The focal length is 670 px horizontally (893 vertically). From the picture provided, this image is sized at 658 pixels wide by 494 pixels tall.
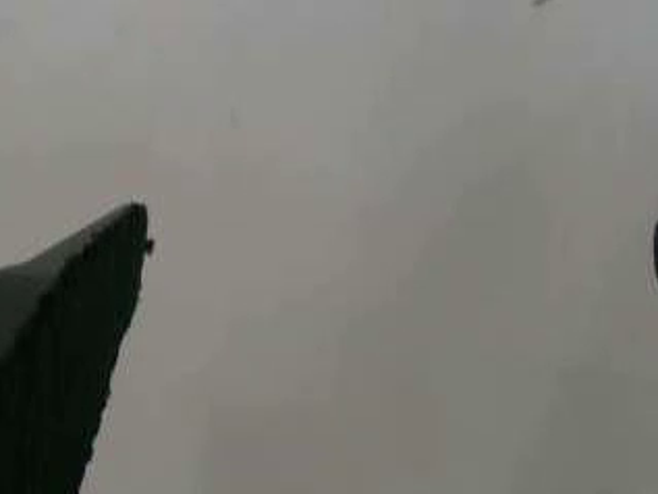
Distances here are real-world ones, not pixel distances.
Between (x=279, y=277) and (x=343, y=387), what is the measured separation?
0.198ft

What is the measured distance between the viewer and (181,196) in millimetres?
358

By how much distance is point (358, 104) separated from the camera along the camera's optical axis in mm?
349

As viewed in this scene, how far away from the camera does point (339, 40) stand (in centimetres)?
34.2

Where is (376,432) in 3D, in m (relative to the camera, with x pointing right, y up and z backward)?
(0.028, -0.080, -0.389)

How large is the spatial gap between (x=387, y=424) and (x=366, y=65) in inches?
6.02

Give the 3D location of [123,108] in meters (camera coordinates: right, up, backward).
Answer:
(-0.105, 0.053, -0.347)

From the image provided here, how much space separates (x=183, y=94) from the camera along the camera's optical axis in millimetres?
346

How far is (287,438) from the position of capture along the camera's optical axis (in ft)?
1.274

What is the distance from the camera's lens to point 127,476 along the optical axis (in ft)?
1.284

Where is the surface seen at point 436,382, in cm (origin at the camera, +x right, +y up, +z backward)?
(6.2, -5.8, -38.2)

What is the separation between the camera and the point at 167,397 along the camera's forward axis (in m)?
0.382

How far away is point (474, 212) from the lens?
36.2 cm

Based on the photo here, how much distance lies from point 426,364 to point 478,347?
0.030 m

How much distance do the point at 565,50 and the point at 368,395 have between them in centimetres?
17.6

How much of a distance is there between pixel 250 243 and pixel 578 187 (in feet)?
0.585

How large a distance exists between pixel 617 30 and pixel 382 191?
13.7cm

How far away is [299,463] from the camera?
0.392 metres
